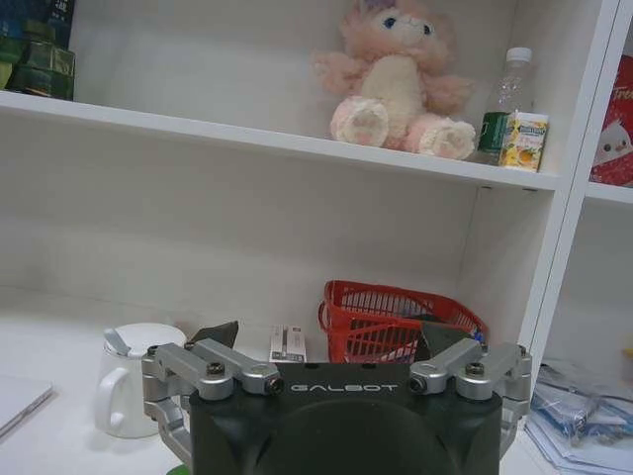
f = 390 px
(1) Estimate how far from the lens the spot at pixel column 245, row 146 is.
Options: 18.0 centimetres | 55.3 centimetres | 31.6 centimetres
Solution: 55.3 centimetres
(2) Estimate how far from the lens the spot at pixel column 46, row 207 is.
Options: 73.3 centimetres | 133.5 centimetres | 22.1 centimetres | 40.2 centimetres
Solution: 73.3 centimetres
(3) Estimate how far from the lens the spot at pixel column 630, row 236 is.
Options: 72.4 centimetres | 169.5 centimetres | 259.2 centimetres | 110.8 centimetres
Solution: 72.4 centimetres
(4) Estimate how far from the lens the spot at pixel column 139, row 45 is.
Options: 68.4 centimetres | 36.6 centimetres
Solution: 68.4 centimetres
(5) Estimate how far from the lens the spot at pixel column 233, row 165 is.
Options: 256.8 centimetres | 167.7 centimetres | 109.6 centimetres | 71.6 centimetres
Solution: 71.6 centimetres
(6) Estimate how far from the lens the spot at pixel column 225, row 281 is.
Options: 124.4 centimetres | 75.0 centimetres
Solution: 75.0 centimetres
